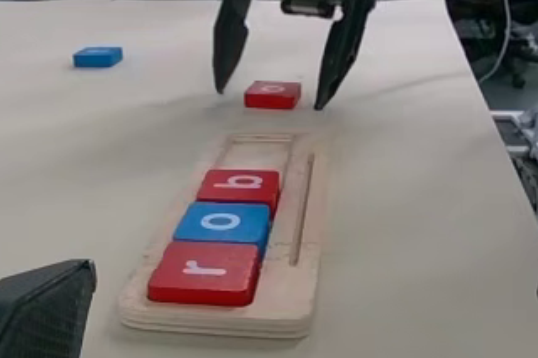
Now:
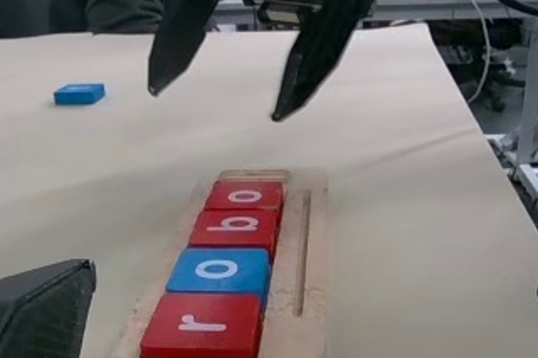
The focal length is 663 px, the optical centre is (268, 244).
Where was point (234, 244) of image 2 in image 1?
[238, 200]
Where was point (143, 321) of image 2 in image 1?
[151, 265]
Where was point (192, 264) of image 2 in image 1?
[198, 216]
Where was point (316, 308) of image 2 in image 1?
[311, 259]
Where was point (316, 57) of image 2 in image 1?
moved
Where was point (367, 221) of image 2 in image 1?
[367, 183]
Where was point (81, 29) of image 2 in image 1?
out of view
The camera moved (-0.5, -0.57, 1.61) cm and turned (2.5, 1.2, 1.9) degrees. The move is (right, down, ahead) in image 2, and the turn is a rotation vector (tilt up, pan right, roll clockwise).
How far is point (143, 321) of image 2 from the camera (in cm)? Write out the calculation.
In image 1: (151, 265)
Lens distortion: small
Without the rotation = (151, 265) rotated by (-2.5, -1.2, -1.9) degrees = (138, 298)
Parallax in y = 298 - 321 = -23 px
Pixels from centre = 298 - 244 = 54 px
Depth = (focal length * move down - pixels from centre * move ahead) / parallax = (663 * (-0.57) - 54 * 1.61) / (-23) = (-377.91 - 86.94) / (-23) = -464.85 / (-23) = 20.2 cm
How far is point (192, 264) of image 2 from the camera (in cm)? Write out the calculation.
In image 1: (198, 216)
Lens distortion: small
Without the rotation = (198, 216) rotated by (-2.5, -1.2, -1.9) degrees = (184, 247)
Parallax in y = 247 - 264 = -17 px
Pixels from centre = 247 - 244 = 3 px
Depth = (focal length * move down - pixels from centre * move ahead) / parallax = (663 * (-0.57) - 3 * 1.61) / (-17) = (-377.91 - 4.83) / (-17) = -382.74 / (-17) = 22.5 cm
